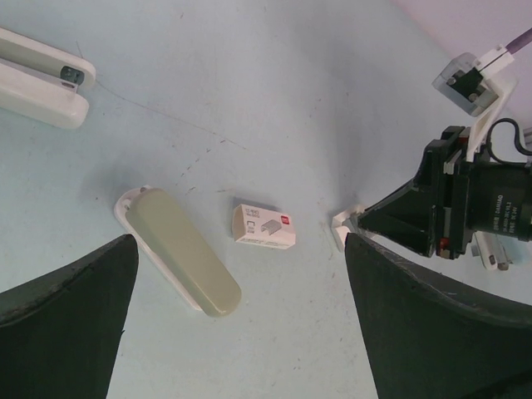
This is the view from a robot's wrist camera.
Query: tcp to the small white labelled box at (263, 228) along the approach axis, how far
Result: Estimated 94 millimeters.
Query: I need to center on the small white labelled box at (263, 228). Shift left or right?
Result: Right, I think.
